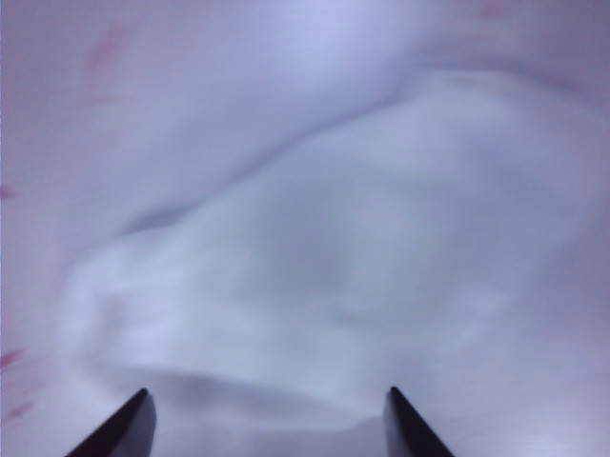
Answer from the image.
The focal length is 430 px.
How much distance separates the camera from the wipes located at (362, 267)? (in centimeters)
13.6 centimeters

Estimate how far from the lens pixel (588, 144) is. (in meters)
0.122 meters

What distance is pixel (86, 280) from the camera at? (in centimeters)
14.6 centimeters

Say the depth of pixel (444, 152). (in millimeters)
126 millimeters

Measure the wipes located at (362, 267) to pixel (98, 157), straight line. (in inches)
3.5 inches

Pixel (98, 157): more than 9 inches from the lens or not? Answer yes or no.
No

